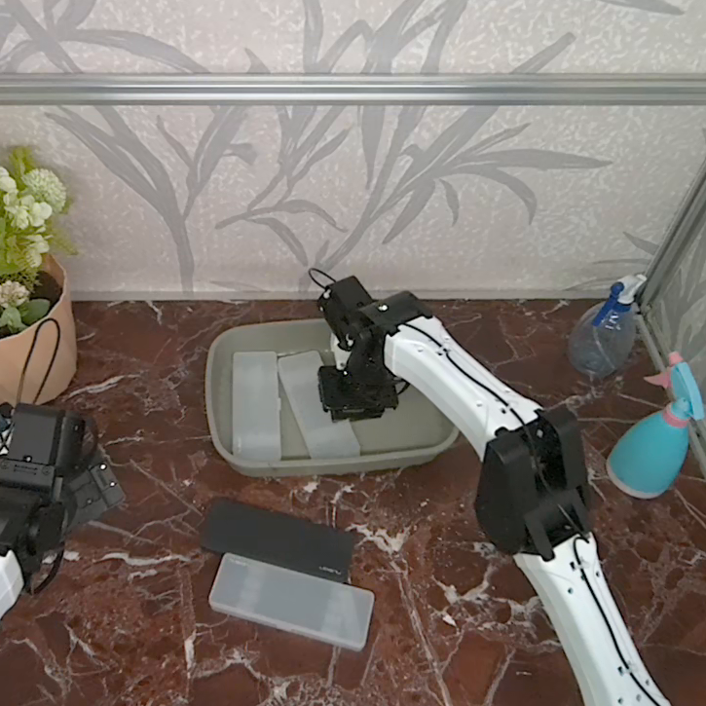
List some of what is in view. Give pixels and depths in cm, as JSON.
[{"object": "translucent white pencil case", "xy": [254, 404], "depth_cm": 106.6}, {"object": "clear blue spray bottle", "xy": [603, 330], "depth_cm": 106.4}]
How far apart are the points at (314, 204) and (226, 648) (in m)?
0.662
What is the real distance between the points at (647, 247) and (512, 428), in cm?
72.0
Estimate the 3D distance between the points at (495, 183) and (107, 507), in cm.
76.6
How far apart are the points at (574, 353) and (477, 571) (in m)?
0.418
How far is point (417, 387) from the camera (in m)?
0.772
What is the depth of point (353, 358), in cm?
88.2
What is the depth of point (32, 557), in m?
0.563
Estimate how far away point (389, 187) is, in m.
1.115
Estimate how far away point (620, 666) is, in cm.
66.3
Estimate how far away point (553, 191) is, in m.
1.129
